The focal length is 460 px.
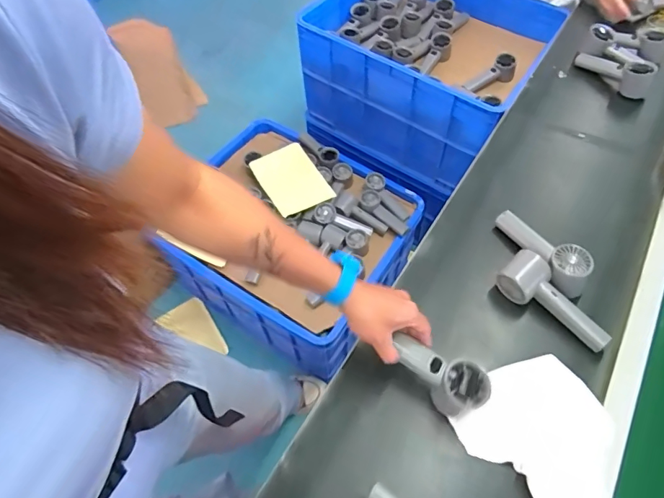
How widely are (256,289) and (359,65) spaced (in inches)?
23.84

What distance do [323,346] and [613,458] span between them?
64.0 centimetres

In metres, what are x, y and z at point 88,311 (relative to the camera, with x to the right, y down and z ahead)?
(-0.108, 0.027, 0.221)

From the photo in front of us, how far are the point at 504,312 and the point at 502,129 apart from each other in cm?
38.3

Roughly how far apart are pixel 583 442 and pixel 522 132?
55.0cm

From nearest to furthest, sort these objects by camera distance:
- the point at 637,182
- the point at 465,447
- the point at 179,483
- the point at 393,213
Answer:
the point at 465,447 → the point at 637,182 → the point at 179,483 → the point at 393,213

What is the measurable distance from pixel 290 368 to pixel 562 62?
106.9 centimetres

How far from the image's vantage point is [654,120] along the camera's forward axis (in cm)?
82.3

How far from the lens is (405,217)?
1.249m

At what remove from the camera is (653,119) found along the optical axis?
825mm

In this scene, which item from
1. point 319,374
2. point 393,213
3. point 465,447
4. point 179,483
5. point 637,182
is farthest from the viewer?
point 319,374

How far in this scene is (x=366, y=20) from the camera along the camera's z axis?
1264mm

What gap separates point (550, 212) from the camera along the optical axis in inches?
31.10

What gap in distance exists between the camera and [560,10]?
3.810 feet

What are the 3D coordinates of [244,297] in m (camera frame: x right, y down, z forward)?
(-0.202, 0.109, 1.126)

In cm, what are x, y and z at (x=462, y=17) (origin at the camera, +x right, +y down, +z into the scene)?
(39.2, -69.6, 128.8)

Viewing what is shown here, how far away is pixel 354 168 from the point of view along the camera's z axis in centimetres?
129.4

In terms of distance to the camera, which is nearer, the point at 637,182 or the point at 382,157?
the point at 637,182

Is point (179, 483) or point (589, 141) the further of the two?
point (179, 483)

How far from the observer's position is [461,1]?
4.216 feet

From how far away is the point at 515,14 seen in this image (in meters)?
1.226

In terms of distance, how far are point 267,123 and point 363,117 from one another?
33.7 centimetres
